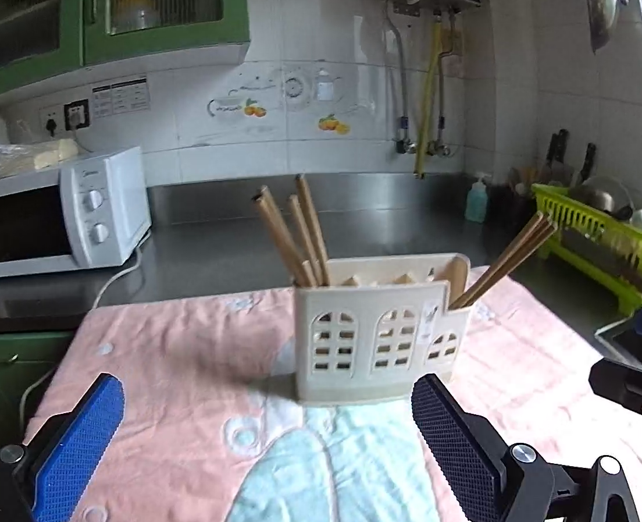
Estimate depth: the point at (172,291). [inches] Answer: Approximately 24.0 inches
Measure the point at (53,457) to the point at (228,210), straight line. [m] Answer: Approximately 1.039 meters
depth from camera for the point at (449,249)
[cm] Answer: Approximately 84.3 centimeters
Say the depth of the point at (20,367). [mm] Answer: Approximately 532 millimeters
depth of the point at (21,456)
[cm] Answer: Approximately 5.2 centimeters
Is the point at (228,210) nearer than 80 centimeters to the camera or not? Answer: No
